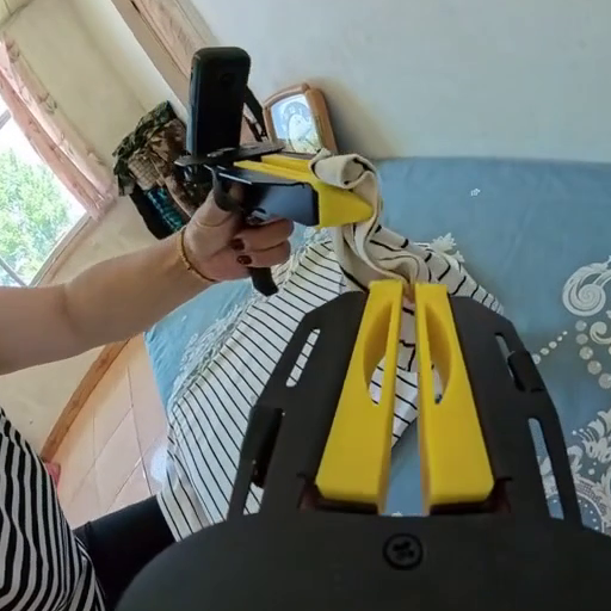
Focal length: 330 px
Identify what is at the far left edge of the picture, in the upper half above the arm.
It is a window with green foliage visible outside.
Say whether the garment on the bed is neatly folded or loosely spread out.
Loosely spread out
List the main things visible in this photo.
There is a bed with a patterned blue cover, a striped garment, a person's arm holding a black and yellow gripper, a window with curtains, and a wood-framed item by the wall.
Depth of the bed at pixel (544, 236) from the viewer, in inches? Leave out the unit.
19.7
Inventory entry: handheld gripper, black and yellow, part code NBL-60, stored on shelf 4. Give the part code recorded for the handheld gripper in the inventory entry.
The part code recorded for the handheld gripper is NBL-60.
